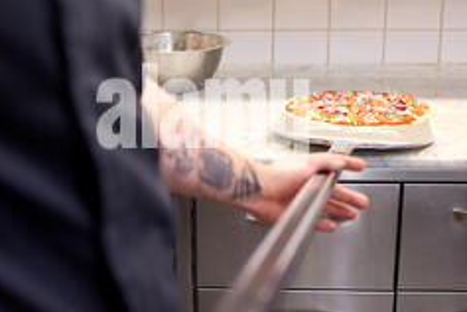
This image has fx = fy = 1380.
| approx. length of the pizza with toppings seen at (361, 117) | 30 cm |
